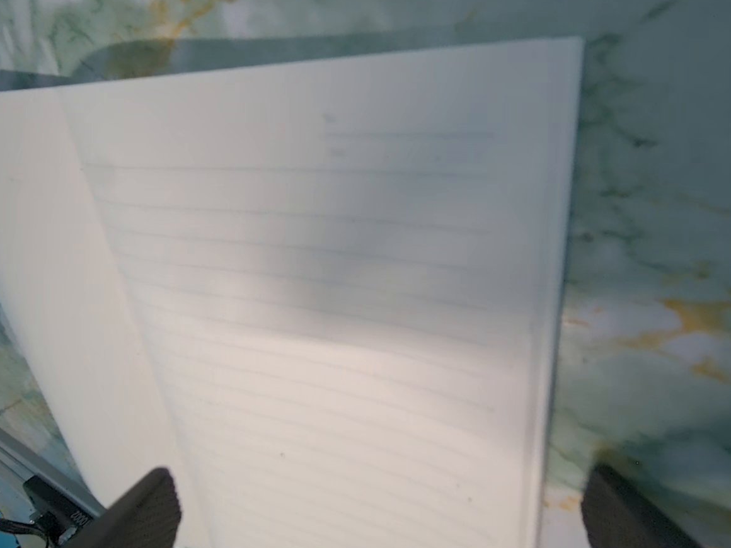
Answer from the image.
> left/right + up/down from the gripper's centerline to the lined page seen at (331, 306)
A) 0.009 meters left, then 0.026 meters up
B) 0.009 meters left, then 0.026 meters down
A)
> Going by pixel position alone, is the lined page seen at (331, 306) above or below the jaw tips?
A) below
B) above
B)
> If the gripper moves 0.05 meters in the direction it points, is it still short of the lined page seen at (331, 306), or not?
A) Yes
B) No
B)
